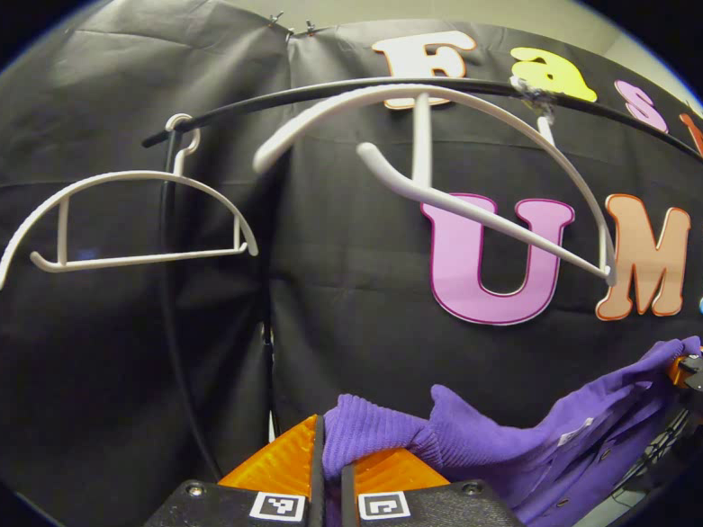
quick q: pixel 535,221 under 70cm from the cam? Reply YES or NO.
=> YES
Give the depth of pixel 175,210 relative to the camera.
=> 38.1cm
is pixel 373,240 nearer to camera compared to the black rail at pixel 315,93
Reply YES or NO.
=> NO
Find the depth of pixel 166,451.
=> 34.4cm
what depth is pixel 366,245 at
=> 59.2cm
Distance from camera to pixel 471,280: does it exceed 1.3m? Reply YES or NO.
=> NO
